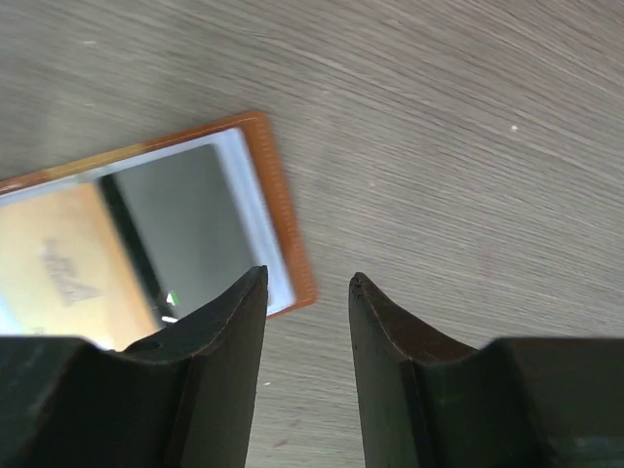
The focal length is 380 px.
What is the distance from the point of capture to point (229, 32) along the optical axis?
0.567 ft

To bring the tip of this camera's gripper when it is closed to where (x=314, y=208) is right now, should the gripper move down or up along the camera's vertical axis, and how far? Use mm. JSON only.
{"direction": "up", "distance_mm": 31}

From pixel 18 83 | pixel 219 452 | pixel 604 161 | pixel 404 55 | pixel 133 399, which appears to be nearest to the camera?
pixel 133 399

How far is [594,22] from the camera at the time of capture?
0.21 m

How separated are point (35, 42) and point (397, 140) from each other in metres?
0.17

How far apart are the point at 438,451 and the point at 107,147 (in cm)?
17.6

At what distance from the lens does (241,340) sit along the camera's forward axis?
98 millimetres

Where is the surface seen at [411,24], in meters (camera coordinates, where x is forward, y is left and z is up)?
(0.190, -0.049, 0.105)

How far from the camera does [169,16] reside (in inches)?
6.53

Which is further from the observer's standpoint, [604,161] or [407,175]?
[604,161]

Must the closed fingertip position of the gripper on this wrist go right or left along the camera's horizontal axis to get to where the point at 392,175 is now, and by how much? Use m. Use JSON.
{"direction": "right", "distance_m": 0.045}

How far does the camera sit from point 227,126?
0.18m

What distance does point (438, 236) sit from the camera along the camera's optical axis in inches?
8.67

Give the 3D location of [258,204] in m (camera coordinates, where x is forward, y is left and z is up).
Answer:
(0.192, 0.027, 0.015)

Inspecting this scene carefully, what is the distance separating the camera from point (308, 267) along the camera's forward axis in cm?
20.7

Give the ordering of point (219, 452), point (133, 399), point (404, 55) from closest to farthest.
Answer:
point (133, 399), point (219, 452), point (404, 55)

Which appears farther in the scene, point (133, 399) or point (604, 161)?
point (604, 161)

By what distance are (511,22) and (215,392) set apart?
229mm

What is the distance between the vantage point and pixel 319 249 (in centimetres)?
20.6

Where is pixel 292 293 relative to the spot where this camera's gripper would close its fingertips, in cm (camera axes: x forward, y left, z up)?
(5.8, 0.8, -1.5)

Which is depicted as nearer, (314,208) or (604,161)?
(314,208)

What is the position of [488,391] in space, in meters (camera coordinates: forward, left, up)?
(0.039, -0.018, -0.016)

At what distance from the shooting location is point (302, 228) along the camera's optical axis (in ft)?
0.66

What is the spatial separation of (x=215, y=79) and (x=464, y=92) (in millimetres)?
130

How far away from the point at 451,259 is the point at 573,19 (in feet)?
0.49

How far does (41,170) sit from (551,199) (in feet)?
0.90

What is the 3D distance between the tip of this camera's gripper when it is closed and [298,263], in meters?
0.06
